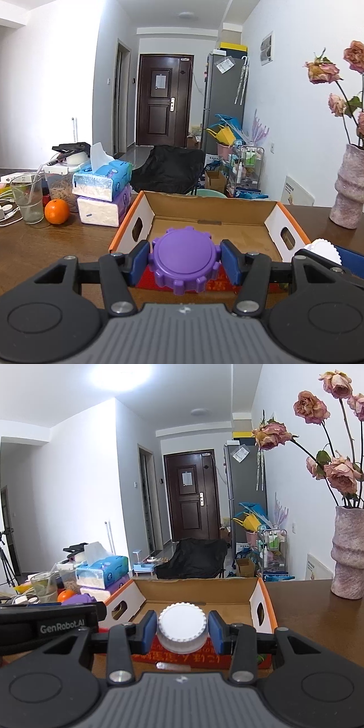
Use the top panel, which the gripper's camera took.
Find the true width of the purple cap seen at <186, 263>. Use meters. 0.046 meters
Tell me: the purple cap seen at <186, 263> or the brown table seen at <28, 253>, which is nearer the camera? the purple cap
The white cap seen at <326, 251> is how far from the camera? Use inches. 5.5 inches
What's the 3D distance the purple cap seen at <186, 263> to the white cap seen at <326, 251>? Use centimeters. 11.3 centimeters
